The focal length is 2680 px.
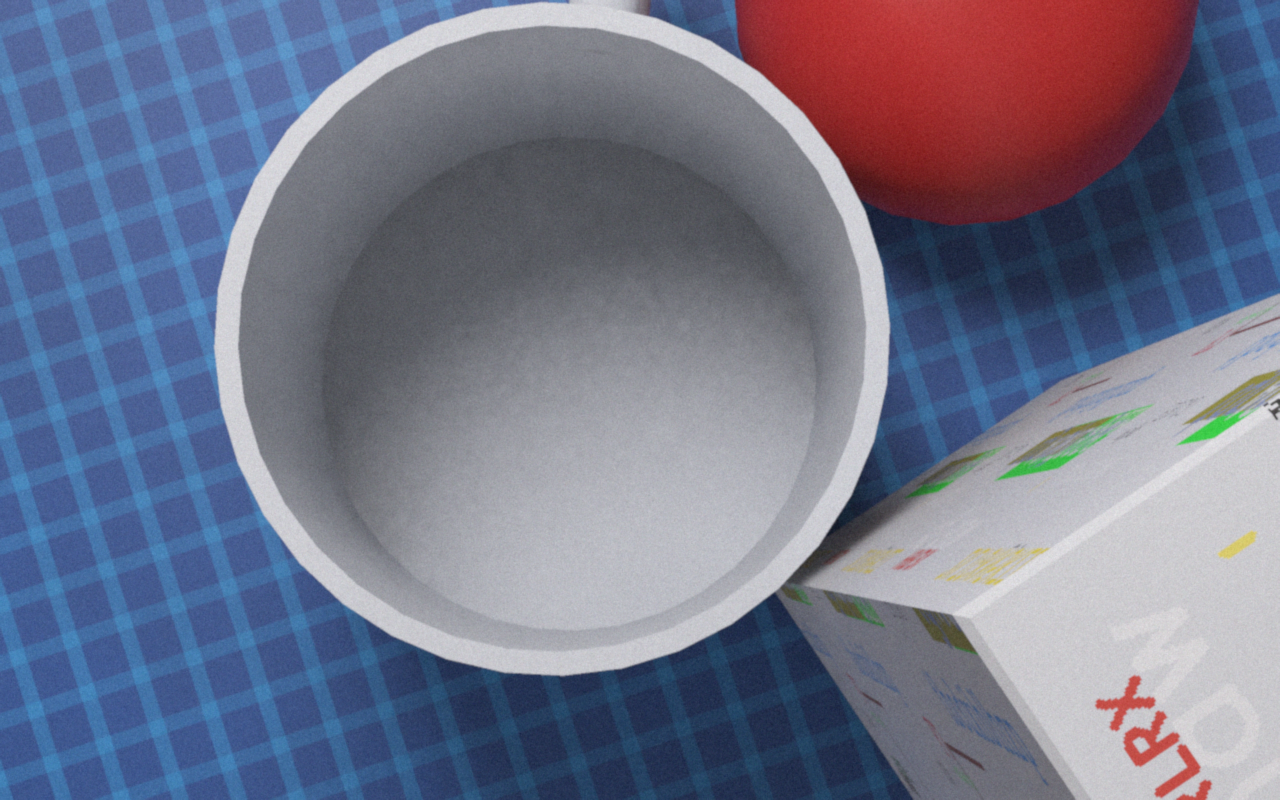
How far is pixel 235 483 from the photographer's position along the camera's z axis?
442 mm

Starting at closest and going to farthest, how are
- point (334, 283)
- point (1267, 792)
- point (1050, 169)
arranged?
1. point (1267, 792)
2. point (1050, 169)
3. point (334, 283)

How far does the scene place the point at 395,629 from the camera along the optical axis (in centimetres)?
34.3

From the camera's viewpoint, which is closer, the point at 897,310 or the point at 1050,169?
the point at 1050,169

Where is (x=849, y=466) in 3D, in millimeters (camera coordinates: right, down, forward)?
(27, 9, 344)

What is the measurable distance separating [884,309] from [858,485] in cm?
10.0

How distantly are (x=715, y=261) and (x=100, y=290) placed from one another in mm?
102

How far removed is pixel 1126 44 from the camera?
1.272 feet

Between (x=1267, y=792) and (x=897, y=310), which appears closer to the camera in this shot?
(x=1267, y=792)

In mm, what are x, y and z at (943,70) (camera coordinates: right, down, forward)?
(43, -47, 384)

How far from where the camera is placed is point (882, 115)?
39.0 cm

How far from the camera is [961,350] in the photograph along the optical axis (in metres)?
0.443

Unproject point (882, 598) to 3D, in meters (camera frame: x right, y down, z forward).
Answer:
(0.022, 0.018, 0.239)

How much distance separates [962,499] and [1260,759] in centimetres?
12.1

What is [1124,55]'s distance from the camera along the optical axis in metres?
0.388

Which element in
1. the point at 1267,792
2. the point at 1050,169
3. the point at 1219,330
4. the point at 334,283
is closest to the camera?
the point at 1267,792

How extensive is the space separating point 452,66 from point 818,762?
14.0 centimetres

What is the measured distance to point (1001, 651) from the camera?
18.4 cm

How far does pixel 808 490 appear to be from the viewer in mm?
388

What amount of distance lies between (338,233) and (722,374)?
7.0 cm

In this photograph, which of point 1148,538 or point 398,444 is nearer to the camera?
point 1148,538

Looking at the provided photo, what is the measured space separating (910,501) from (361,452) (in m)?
0.104

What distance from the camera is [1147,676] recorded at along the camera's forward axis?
18.4 centimetres
